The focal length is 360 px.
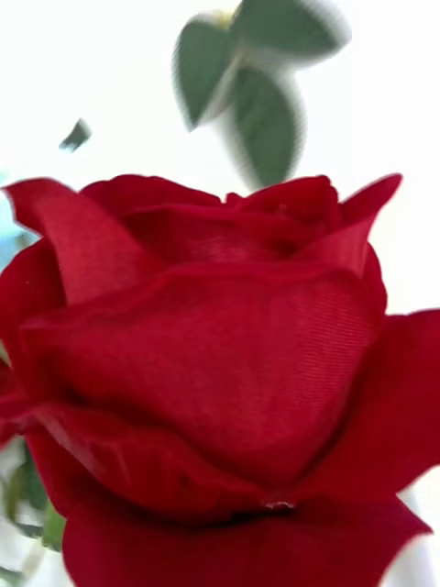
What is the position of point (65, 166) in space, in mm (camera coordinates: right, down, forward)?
(-87, -75, 208)

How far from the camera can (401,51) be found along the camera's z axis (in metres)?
0.185

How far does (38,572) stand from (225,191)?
0.911ft

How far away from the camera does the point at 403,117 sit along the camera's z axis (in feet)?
0.618

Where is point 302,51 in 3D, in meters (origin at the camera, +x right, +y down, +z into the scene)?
(0.045, -0.127, 0.186)

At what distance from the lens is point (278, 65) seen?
0.614 feet

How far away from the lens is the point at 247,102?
0.192m

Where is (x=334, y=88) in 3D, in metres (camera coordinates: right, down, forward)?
(0.063, -0.110, 0.190)

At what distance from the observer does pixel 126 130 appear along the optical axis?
0.665 feet

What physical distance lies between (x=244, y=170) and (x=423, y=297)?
0.398ft

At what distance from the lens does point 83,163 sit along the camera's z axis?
0.680 ft

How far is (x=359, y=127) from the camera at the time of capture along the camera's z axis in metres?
0.191

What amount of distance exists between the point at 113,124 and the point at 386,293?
180 millimetres

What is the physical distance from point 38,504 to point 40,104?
0.809 ft

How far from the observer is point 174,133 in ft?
0.658

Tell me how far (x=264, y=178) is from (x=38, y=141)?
0.437 feet

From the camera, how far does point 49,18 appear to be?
0.199 m
